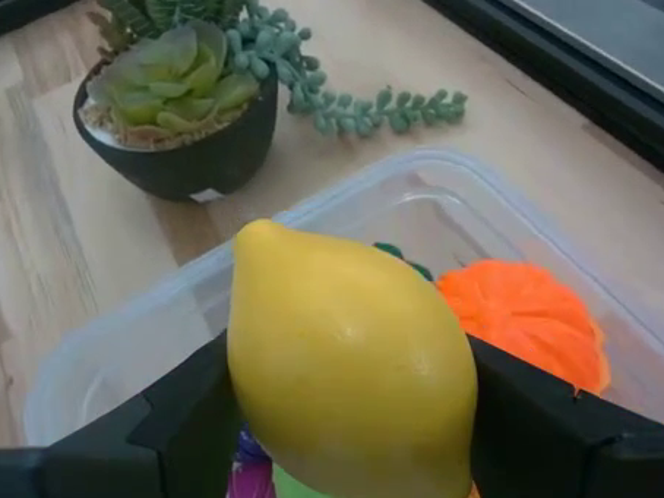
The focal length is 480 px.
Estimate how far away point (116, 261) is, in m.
0.25
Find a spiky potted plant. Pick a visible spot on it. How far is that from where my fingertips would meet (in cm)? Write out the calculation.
Where the fingertips would meet: pixel (343, 347), depth ≈ 10.9 cm
Spiky potted plant: pixel (176, 94), depth ≈ 19.8 cm
Ahead = object depth - fingertip depth = 19.8 - 10.9 = 8.9 cm
Right of the fingertips ≈ -6.1 cm
Down from the fingertips ≈ -9.0 cm
Distance = √(ahead² + right² + down²) = √(8.9² + (-6.1)² + (-9.0)²) = 14.1 cm
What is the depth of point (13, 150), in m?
0.32
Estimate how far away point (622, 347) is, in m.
0.19
